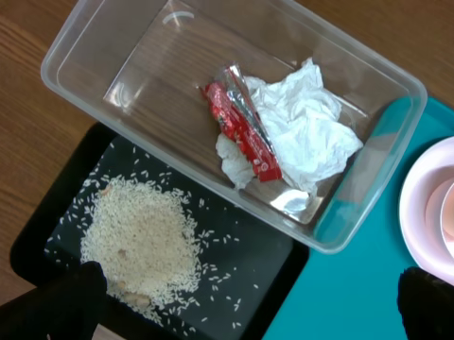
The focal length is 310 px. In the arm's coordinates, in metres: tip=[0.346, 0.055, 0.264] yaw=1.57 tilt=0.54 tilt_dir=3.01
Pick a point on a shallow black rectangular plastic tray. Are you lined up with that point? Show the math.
Shallow black rectangular plastic tray: pixel (268, 256)
Where the gripper would land: (235, 217)
Offset right in the image ≈ 0.039 m
Offset up in the image ≈ -0.045 m
Image right, in the arm's axes = (cos(yaw), sin(yaw)) = (cos(1.57), sin(1.57)) = (0.001, 1.000)
Image up, in the arm's axes = (-sin(yaw), cos(yaw)) = (-1.000, 0.001)
Move = offset right · image right + offset up · image up = 0.039 · (0.001, 1.000) + (-0.045) · (-1.000, 0.001) = (0.045, 0.039) m
New position = tip + move = (0.346, 0.055) + (0.045, 0.039) = (0.391, 0.094) m
Distance to move = √(0.045² + 0.039²) = 0.060 m
Lined up (within 0.02 m)? 0.060 ≥ 0.02, so no
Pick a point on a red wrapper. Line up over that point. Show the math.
Red wrapper: pixel (226, 91)
Where the gripper would land: (235, 217)
Offset right in the image ≈ -0.012 m
Offset up in the image ≈ 0.135 m
Image right, in the arm's axes = (cos(yaw), sin(yaw)) = (cos(1.57), sin(1.57)) = (0.001, 1.000)
Image up, in the arm's axes = (-sin(yaw), cos(yaw)) = (-1.000, 0.001)
Move = offset right · image right + offset up · image up = -0.012 · (0.001, 1.000) + 0.135 · (-1.000, 0.001) = (-0.135, -0.012) m
New position = tip + move = (0.346, 0.055) + (-0.135, -0.012) = (0.211, 0.043) m
Distance to move = √((-0.135)² + (-0.012)²) = 0.136 m
Lined up before the move (within 0.02 m)? 0.136 ≥ 0.02, so no
